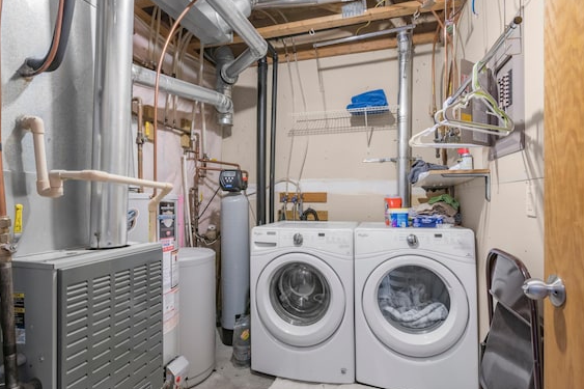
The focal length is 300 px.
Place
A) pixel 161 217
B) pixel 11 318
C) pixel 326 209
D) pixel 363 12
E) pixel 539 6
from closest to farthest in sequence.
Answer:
pixel 11 318 → pixel 539 6 → pixel 161 217 → pixel 363 12 → pixel 326 209

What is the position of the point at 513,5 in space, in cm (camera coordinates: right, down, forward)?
(92, -78, 125)

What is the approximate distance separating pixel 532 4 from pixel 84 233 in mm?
1822

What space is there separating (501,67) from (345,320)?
1.54 metres

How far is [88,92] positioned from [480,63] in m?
1.46

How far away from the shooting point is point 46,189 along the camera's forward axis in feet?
2.66

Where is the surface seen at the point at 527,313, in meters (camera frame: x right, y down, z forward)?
(0.75, 0.38, 0.95)

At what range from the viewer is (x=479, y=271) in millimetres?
1728

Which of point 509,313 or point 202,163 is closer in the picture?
point 509,313

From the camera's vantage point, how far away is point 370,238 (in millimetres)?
1817

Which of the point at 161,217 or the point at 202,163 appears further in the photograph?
the point at 202,163

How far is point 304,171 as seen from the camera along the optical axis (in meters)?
2.88

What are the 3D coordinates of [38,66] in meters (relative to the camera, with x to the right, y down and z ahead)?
(-0.75, -0.38, 0.93)

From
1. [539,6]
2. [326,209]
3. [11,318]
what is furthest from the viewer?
[326,209]

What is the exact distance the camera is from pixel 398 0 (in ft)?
7.92

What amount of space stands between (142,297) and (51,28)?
3.09ft

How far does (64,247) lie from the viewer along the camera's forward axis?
1.04 meters

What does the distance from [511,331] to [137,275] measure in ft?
4.34

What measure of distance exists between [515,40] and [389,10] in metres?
1.23

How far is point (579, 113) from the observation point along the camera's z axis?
62 centimetres

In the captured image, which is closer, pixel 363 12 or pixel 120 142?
pixel 120 142

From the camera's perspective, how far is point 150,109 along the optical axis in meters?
2.31

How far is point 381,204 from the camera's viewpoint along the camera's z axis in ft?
8.66
